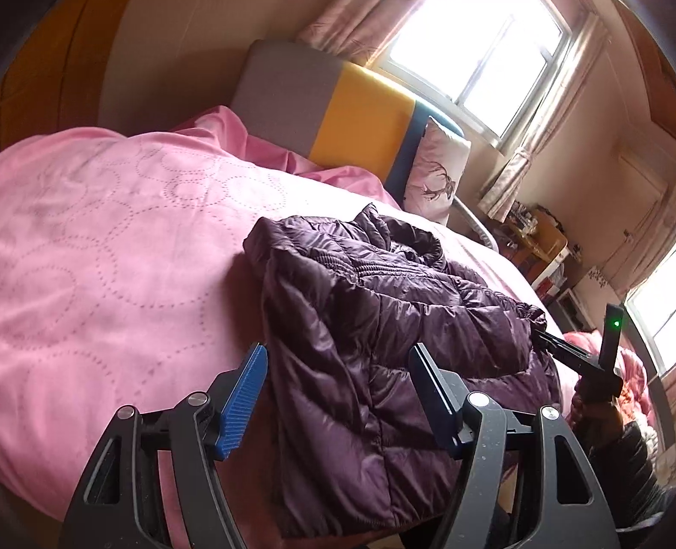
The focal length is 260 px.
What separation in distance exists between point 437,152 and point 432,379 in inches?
46.90

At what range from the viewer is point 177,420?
0.197 feet

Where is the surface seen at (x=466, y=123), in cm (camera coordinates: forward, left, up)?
(135.7, -81.3, 97.2)

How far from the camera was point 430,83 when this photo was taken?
118.9cm

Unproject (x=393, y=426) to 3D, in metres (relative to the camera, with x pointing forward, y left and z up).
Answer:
(0.165, -0.040, -0.108)

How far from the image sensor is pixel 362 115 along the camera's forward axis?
3.146ft

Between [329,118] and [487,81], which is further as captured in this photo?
[487,81]

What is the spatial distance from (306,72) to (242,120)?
0.310 metres

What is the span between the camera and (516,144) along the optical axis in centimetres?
144.0

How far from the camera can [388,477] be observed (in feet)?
0.463

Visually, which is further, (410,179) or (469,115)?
(469,115)

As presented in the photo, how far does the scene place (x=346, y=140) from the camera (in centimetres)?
100.1

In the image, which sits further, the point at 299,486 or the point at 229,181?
the point at 229,181

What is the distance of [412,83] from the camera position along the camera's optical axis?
1.150 meters

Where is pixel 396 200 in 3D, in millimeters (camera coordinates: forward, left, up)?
(1180, -270, 344)

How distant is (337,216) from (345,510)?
0.411m

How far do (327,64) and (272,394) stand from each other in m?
1.120

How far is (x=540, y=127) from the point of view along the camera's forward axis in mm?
1213

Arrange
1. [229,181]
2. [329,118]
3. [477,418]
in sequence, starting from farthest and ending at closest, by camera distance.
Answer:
[329,118], [229,181], [477,418]

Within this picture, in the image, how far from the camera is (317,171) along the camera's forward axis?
3.118 ft

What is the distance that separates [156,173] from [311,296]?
0.337 m

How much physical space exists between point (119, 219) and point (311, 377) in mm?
289

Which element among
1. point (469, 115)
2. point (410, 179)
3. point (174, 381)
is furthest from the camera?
point (469, 115)
